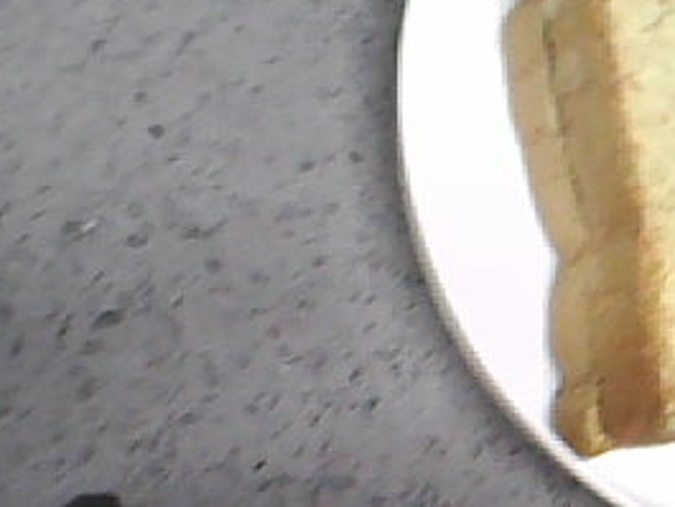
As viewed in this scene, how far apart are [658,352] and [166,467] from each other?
0.095m

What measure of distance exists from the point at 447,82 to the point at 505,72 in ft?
0.055

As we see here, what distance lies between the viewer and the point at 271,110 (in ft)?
0.862

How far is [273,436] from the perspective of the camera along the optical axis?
0.796 ft

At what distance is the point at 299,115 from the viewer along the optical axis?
26.5cm

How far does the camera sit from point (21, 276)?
23.5 cm

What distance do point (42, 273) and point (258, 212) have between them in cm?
4.4

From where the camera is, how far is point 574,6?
256mm

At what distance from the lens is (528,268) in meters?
0.268

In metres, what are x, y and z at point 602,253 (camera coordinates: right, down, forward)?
(0.054, 0.000, 0.252)

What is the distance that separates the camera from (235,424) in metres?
0.241

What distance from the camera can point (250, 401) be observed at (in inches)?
9.58

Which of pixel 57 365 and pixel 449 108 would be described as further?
pixel 449 108

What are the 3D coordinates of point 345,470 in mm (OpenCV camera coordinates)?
(1, 43, 246)

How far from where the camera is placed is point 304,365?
0.249 meters

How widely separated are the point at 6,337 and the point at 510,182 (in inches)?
4.34

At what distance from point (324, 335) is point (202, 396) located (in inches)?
1.11

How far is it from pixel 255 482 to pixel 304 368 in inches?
0.98

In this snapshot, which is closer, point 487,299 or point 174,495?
point 174,495

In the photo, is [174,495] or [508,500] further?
[508,500]

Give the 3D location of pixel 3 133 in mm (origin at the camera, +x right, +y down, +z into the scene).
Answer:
(-61, -22, 241)
